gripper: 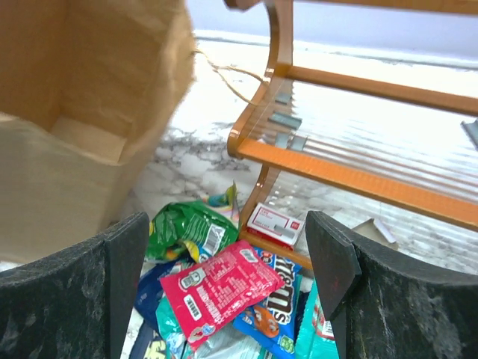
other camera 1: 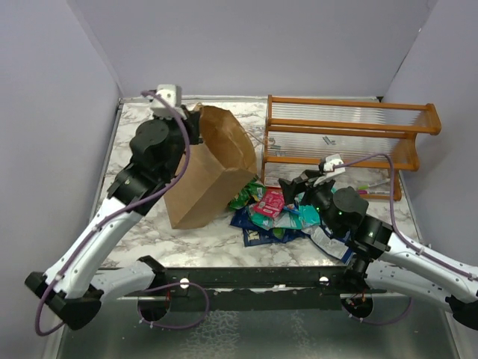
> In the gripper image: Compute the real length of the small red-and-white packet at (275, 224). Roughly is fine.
68 mm
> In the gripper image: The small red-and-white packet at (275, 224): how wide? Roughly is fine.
39 mm
